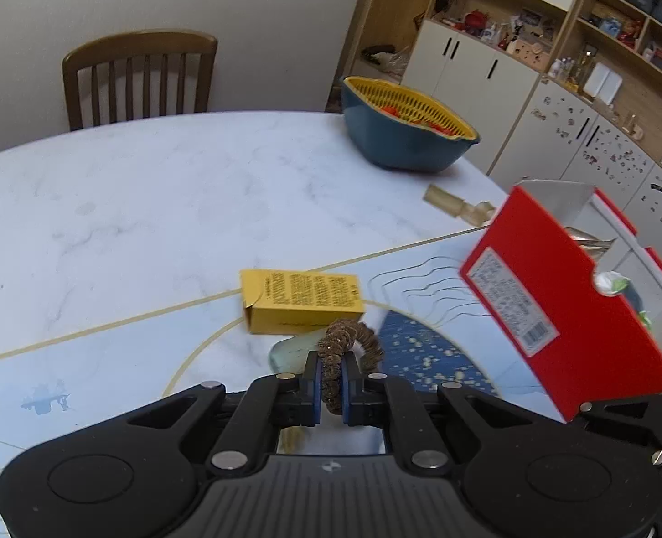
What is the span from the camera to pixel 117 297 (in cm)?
20.3

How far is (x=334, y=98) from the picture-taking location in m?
2.690

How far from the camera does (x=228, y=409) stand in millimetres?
90

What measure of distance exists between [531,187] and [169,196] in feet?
1.085

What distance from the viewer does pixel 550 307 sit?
23.4 cm

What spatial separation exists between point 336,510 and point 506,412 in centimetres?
5.3

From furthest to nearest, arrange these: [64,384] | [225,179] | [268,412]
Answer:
[225,179]
[64,384]
[268,412]

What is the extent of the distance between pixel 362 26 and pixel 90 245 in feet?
10.076

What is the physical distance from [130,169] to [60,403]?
24.2 cm

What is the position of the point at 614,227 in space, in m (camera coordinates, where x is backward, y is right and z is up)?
(-0.362, 0.406, 0.063)

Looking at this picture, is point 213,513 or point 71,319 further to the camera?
point 71,319

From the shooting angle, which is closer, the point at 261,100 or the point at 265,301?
the point at 265,301

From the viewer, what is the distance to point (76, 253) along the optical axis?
21.5cm

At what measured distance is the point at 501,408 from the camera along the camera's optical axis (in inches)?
3.04

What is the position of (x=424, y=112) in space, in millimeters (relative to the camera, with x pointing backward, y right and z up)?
(-486, 147, 247)

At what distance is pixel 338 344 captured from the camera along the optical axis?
0.143 meters

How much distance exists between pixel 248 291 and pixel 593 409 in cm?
21.0

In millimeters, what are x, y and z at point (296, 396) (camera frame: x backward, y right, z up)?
(-95, -10, -37)

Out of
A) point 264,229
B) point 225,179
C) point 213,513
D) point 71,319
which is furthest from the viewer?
point 225,179

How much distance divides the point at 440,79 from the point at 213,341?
2.444m

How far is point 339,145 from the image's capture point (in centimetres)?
43.2

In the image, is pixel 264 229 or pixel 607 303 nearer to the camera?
pixel 607 303

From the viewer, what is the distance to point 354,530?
42 mm
